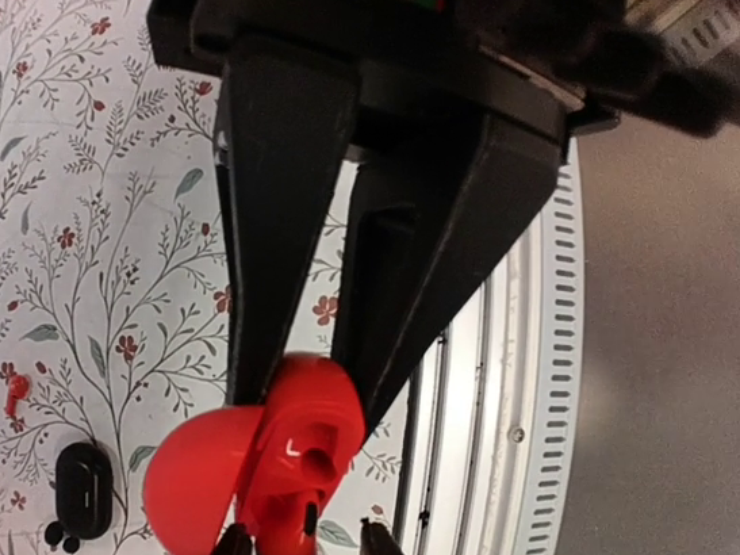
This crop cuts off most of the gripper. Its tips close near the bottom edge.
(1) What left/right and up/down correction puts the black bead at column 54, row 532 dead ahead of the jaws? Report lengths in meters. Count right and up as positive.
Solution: (-0.173, -0.166)
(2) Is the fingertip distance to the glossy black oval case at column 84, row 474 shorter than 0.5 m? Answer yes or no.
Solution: Yes
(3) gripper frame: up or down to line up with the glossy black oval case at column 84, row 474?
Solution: down
